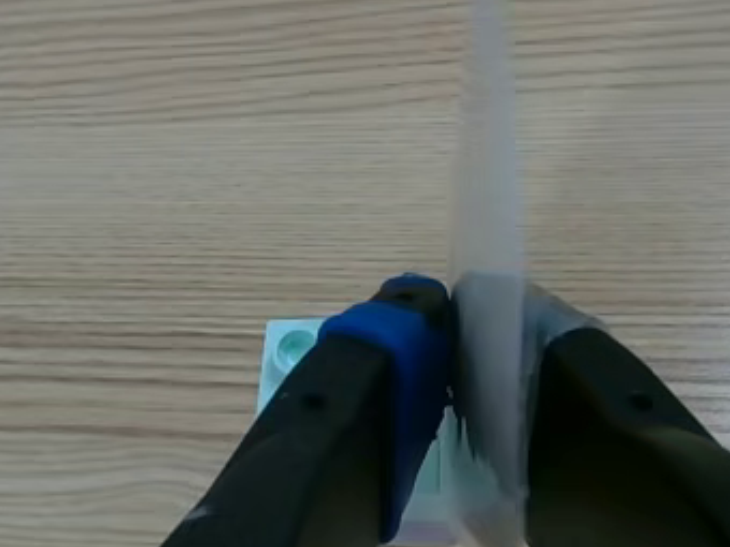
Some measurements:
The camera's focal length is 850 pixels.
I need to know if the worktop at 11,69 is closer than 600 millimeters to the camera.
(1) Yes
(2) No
1
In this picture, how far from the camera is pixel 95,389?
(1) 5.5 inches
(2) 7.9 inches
2
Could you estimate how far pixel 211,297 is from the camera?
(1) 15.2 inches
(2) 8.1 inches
2
